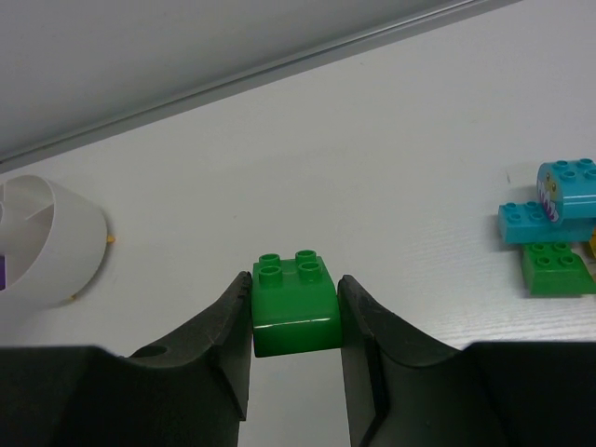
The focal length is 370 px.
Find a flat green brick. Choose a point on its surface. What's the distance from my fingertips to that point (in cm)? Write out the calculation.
Where the fingertips would meet: at (297, 283), depth ≈ 14.9 cm
Flat green brick: at (557, 265), depth ≈ 27.8 cm
Forward = object depth - fingertip depth = 27.8 - 14.9 = 12.9 cm
Right of the fingertips ≈ 19.8 cm
Down from the fingertips ≈ 0.7 cm
Straight-line distance = √(forward² + right² + down²) = √(12.9² + 19.8² + 0.7²) = 23.6 cm
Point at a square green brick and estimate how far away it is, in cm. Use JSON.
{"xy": [294, 307], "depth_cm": 12.5}
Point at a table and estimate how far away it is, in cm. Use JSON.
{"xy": [400, 140], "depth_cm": 39.8}
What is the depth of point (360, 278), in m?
0.359
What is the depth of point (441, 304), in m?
0.329
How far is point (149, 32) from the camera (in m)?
0.481
